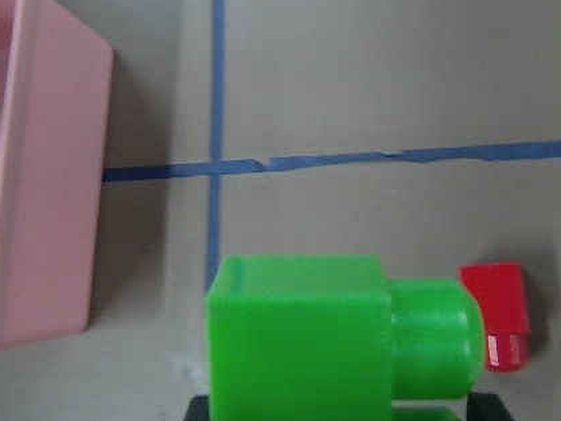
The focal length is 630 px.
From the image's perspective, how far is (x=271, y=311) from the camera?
0.13 metres

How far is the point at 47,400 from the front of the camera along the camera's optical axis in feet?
1.53

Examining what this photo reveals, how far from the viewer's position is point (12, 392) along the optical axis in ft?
1.58

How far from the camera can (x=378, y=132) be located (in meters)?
0.40

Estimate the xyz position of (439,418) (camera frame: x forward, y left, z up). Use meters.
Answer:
(0.145, -0.037, -0.048)

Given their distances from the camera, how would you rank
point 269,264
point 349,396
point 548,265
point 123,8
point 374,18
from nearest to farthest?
point 349,396 → point 269,264 → point 548,265 → point 374,18 → point 123,8

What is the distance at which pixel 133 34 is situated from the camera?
0.48 meters

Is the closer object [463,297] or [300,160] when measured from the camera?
[463,297]

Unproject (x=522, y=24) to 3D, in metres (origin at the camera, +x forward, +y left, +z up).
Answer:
(0.370, -0.145, 0.111)

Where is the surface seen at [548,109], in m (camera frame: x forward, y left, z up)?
(0.359, -0.156, 0.059)

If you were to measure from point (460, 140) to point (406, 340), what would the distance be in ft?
0.86

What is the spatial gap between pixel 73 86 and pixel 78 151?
0.04 m

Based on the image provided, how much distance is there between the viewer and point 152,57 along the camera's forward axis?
0.47 m

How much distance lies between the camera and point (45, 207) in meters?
0.41

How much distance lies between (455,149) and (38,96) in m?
0.26

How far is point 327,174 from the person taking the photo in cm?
40.6

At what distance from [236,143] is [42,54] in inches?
5.35

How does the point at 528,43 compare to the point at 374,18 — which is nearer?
the point at 528,43

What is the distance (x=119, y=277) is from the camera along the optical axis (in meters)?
0.46

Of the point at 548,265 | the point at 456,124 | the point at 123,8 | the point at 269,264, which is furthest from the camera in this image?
the point at 123,8

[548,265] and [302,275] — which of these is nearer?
[302,275]

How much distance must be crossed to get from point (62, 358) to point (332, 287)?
0.39 meters
